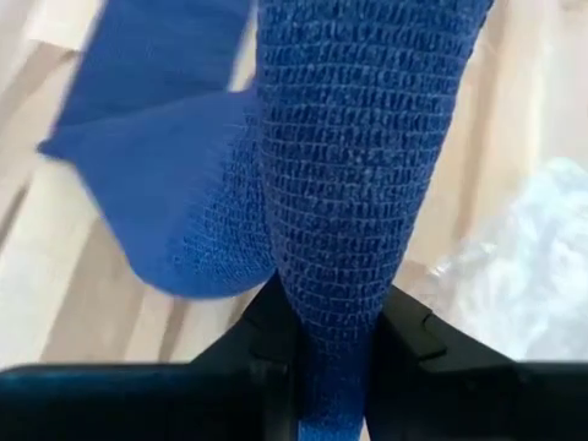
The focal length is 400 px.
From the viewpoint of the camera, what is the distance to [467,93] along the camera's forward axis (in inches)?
11.13

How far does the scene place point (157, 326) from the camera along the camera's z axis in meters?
0.218

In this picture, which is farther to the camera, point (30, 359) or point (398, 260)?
point (30, 359)

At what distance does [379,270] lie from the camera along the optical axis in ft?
0.234

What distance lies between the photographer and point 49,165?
22.9 cm

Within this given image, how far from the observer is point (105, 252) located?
22.2cm

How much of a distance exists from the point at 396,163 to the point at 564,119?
292 mm

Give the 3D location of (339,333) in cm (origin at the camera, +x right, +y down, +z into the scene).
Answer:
(0.9, 2.1, 7.5)

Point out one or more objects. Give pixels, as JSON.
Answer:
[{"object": "clear crinkly plastic bag", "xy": [551, 270]}]

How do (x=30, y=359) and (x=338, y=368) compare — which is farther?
(x=30, y=359)

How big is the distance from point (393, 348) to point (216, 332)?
0.559 ft

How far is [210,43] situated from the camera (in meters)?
0.249

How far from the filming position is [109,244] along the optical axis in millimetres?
223

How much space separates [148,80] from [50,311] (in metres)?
0.146

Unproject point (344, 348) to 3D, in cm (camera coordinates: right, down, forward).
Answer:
(1.0, 2.4, 7.6)

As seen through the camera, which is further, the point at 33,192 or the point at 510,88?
the point at 510,88

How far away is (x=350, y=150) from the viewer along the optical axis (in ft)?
0.207

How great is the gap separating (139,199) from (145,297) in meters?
0.055
